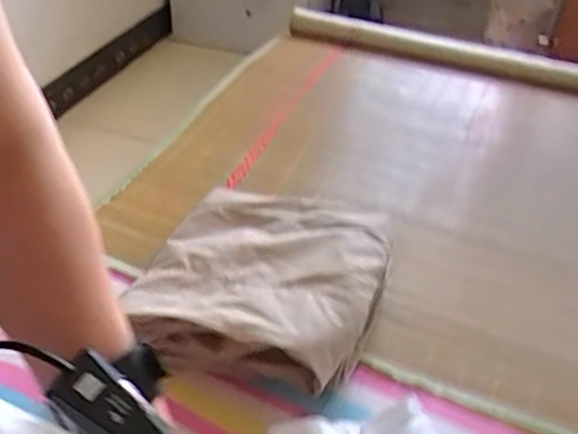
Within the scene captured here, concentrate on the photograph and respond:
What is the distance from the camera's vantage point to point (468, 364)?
662mm

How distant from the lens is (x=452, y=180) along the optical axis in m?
0.922

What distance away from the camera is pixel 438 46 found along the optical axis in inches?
49.33

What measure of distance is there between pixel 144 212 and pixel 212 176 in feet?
0.354

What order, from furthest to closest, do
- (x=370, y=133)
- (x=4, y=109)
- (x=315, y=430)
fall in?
(x=370, y=133) > (x=315, y=430) > (x=4, y=109)

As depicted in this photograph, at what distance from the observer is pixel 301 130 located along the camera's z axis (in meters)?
1.036

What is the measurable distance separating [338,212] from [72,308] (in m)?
0.434

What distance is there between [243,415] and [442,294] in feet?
0.908

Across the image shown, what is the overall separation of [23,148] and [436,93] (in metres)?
0.925

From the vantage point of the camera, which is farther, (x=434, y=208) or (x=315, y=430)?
(x=434, y=208)

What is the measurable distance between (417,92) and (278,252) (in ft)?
1.913

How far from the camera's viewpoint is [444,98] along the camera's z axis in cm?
112.1

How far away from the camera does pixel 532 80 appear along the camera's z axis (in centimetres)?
124.8

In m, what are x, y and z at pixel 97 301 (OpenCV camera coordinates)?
(-0.109, 0.048, 0.352)

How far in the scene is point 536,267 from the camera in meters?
0.773

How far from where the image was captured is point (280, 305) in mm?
603

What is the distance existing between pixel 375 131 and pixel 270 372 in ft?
1.723

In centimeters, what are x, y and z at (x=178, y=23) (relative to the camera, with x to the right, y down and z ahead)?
(-40.4, -70.3, 228.4)

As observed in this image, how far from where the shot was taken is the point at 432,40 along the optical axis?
125.7 centimetres

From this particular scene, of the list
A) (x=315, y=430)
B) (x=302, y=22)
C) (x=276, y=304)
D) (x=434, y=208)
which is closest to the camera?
(x=315, y=430)

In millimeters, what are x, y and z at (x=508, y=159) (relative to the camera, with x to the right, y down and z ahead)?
(323, -84, 939)

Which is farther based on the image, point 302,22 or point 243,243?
point 302,22

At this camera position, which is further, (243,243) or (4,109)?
(243,243)
